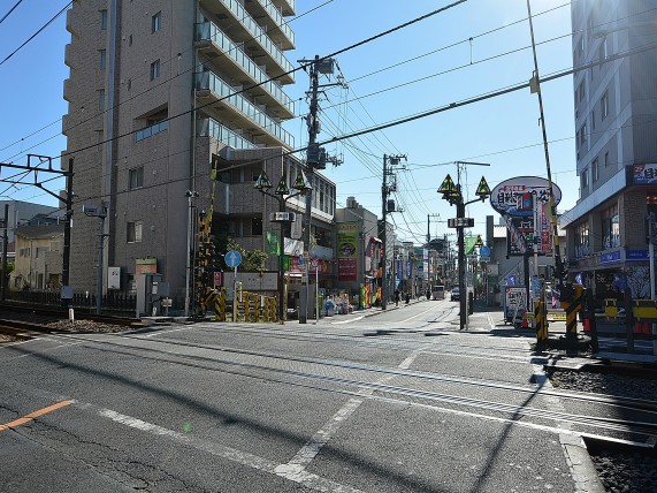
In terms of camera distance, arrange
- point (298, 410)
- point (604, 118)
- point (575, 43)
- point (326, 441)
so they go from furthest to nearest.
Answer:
1. point (575, 43)
2. point (604, 118)
3. point (298, 410)
4. point (326, 441)

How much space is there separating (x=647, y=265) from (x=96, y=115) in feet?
121

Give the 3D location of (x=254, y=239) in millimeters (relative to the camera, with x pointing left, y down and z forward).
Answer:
(4708, -479, 31727)

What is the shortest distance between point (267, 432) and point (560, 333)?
13.4 meters

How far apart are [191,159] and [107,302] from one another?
9877 millimetres

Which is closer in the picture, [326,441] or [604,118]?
[326,441]

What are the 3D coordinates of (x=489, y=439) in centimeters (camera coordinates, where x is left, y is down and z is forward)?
(-171, 204, 523)

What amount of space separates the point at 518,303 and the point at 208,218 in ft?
48.5

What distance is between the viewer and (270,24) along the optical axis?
129 feet

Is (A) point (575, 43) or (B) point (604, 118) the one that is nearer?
(B) point (604, 118)

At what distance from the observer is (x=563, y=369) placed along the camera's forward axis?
920 centimetres

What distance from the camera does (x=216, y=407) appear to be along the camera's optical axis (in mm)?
6516

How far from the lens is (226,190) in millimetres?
31852

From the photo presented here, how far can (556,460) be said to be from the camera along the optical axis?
4.65 metres

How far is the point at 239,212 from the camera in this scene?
31.7m

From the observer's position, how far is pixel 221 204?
1254 inches

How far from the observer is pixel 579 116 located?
3759 centimetres

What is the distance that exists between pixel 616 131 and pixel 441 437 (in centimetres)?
2746

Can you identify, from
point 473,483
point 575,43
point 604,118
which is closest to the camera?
point 473,483

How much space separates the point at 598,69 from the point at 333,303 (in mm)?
22273

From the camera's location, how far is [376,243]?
49.1 metres

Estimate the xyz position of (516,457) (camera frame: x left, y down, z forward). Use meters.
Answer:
(-1.79, 2.02, 4.72)

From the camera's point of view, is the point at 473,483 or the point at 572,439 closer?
the point at 473,483
